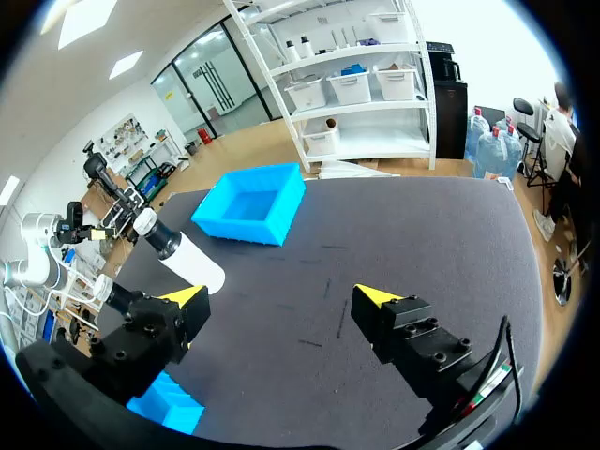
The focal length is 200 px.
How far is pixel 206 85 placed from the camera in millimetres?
3141

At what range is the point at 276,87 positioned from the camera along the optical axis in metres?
1.229

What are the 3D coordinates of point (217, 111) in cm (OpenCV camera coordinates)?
(-155.2, -233.8, 362.2)

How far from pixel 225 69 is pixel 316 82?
2.833 metres

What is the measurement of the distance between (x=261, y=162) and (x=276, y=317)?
2.269 meters

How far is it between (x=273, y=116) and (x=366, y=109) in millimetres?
2671

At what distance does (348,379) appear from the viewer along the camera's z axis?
0.593ft

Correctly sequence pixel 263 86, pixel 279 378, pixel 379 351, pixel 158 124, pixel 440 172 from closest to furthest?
pixel 379 351 → pixel 279 378 → pixel 440 172 → pixel 263 86 → pixel 158 124

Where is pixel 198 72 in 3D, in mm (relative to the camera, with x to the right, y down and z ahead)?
(-1847, -2992, 2898)

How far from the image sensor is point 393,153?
1282 mm

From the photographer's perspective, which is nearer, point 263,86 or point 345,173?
point 345,173

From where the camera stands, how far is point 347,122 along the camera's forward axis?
63.98 inches

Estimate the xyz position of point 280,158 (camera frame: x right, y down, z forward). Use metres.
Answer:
(-0.095, -0.697, 2.215)

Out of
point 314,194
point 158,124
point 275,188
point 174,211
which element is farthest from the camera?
point 158,124

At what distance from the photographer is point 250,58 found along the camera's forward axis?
8.020 feet

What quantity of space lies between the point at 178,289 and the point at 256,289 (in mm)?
219

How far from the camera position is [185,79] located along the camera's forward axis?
305.7 cm

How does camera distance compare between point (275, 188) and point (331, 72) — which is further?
point (331, 72)

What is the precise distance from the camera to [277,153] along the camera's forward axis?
2357 mm

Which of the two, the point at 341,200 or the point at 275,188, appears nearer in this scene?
the point at 341,200

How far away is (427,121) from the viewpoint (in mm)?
1039

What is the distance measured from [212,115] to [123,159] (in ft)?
7.392

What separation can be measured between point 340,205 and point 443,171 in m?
1.314
